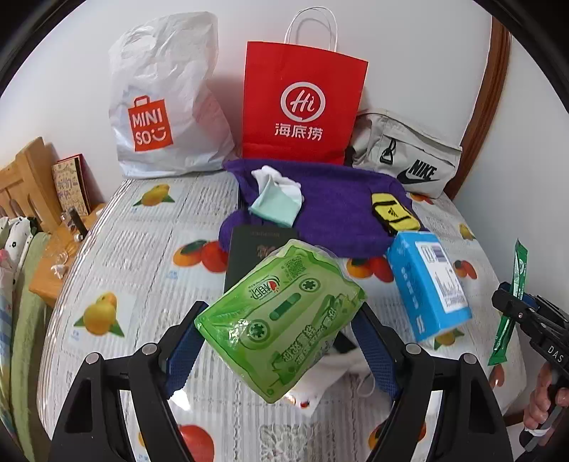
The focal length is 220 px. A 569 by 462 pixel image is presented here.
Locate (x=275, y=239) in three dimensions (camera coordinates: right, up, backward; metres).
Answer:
(-0.007, 0.008, -0.241)

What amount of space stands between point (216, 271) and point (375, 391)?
24.7cm

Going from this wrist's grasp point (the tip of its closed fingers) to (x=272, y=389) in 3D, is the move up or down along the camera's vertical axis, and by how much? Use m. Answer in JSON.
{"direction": "down", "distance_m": 0.025}

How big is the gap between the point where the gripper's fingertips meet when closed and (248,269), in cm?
8.8

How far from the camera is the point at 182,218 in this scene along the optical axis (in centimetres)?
32.8

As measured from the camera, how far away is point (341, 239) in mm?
292

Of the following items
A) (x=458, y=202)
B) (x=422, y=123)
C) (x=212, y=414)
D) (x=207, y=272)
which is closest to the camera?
(x=212, y=414)

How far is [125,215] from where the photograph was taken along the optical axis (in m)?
0.316

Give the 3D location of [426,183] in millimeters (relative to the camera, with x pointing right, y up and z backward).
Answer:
(379, 164, -460)

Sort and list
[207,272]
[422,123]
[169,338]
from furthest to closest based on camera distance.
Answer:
[422,123], [207,272], [169,338]

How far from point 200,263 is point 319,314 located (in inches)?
8.81

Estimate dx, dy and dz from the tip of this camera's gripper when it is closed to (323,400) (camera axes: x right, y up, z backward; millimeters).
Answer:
(46, -128, -57)

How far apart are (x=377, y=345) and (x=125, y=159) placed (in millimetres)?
503

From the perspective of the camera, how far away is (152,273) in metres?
0.257

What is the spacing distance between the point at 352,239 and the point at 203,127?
307 millimetres

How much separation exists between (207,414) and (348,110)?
1.725 ft

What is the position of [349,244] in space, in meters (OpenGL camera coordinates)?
(0.096, 0.003, -0.295)

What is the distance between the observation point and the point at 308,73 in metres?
0.303

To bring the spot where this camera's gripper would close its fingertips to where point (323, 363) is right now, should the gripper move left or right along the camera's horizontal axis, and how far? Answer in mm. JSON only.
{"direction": "right", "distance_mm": 44}

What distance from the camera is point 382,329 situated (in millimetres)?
83

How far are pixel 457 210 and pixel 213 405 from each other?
751mm

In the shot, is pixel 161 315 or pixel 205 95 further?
pixel 205 95

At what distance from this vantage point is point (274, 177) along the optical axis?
348 millimetres

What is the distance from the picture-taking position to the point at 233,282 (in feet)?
0.663

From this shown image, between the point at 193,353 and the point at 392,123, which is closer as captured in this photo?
the point at 193,353

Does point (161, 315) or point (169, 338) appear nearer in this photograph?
point (169, 338)

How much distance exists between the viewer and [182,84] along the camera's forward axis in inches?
9.66
